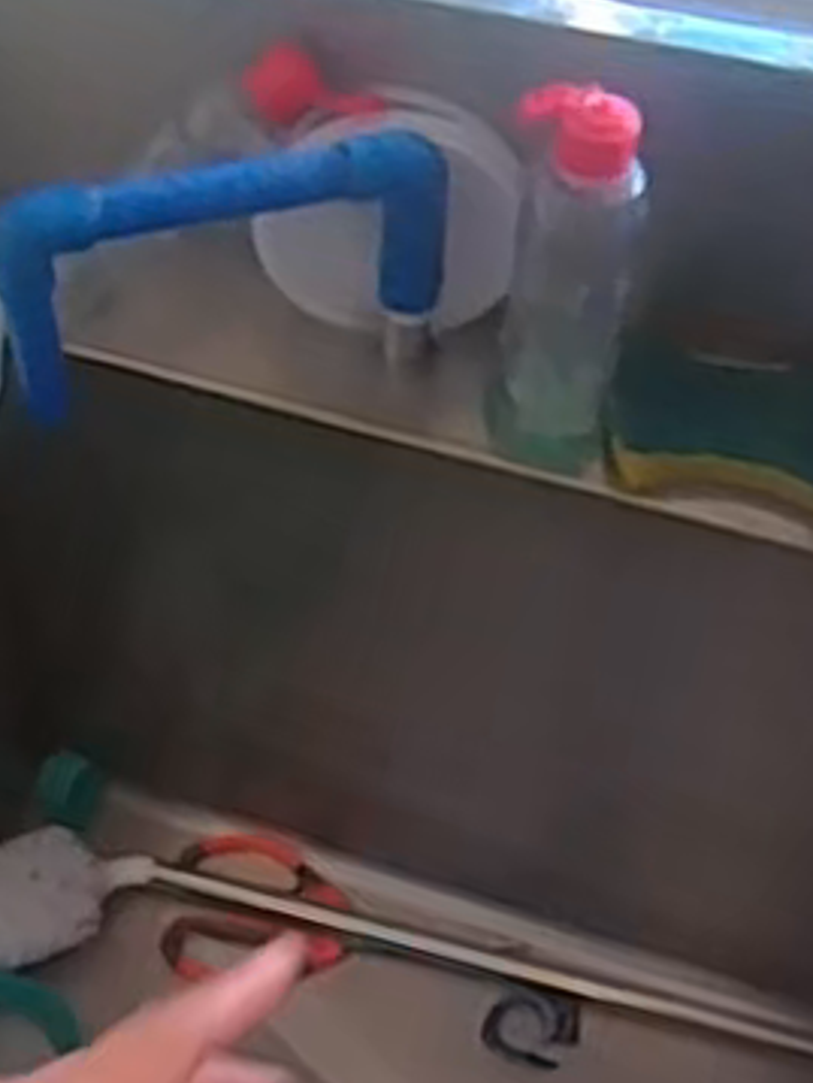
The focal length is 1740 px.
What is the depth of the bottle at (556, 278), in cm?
67.4
